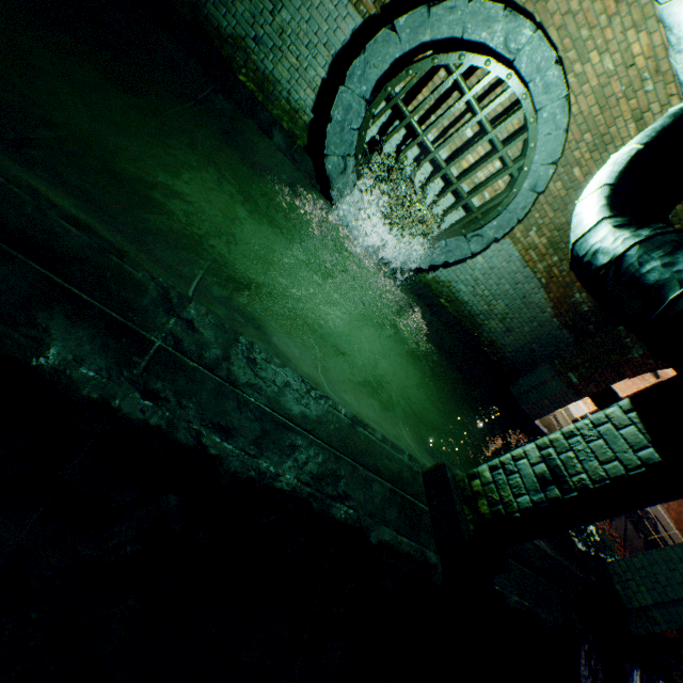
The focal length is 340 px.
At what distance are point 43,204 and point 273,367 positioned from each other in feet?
4.45

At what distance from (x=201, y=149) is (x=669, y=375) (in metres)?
18.5

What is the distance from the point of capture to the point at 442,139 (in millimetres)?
5230

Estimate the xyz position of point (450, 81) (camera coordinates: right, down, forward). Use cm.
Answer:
(140, -333, 437)

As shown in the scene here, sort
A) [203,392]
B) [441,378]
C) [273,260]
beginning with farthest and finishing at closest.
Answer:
[441,378] > [273,260] > [203,392]

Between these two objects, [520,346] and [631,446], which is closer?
[631,446]

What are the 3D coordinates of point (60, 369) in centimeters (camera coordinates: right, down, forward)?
(-101, 10, 123)

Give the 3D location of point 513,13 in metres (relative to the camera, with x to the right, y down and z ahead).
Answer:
(2.03, -3.86, 4.02)

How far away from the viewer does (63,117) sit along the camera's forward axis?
272cm

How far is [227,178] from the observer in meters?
4.25

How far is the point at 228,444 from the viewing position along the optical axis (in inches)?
62.2

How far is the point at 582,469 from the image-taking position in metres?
2.11

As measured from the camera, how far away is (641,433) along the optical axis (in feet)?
6.54

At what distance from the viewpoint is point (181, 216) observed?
318cm

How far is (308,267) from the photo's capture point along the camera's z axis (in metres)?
4.75

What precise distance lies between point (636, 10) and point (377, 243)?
3900mm

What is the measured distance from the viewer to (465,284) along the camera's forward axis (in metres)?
6.77

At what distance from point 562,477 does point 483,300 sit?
17.6ft

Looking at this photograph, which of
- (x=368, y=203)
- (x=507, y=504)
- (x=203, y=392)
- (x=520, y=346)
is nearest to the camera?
(x=203, y=392)

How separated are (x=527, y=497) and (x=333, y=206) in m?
5.01

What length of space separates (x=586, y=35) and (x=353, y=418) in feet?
17.4

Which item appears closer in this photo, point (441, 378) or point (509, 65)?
point (509, 65)

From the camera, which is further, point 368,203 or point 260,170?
point 368,203
